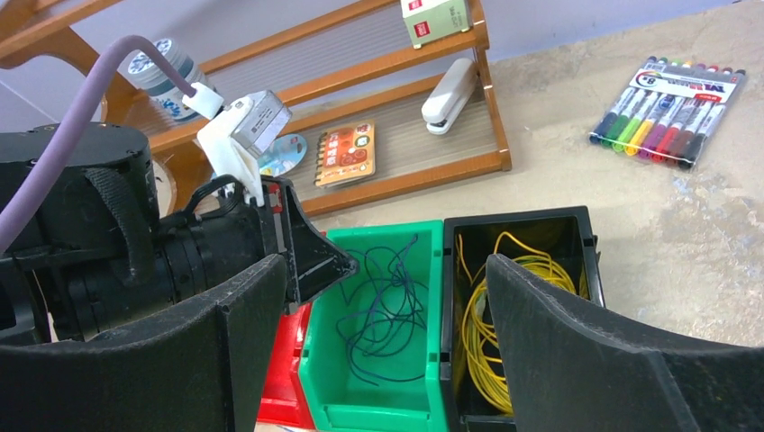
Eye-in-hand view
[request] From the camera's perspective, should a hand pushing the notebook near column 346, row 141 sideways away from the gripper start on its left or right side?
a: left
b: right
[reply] b
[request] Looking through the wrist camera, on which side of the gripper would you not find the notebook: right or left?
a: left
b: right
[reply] b
